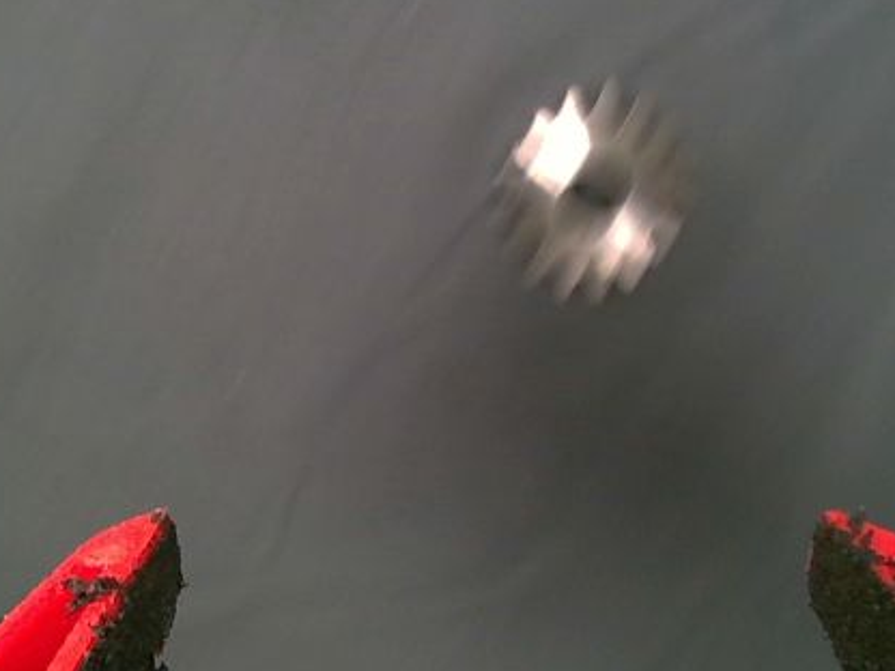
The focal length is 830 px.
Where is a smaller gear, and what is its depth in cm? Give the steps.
Position in the image: (586, 190)
Opposite edges: (563, 103), (626, 290)
Span in pixels = √((626 − 563)² + (290 − 103)²) = 197 px
Real span ≈ 6.0 cm
Distance from the camera = focal length × real span ÷ span in pixels = 830 × 6.0 ÷ 197 = 25.3 cm
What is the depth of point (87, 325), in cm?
26.7
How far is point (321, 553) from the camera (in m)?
0.292
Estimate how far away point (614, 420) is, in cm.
27.1
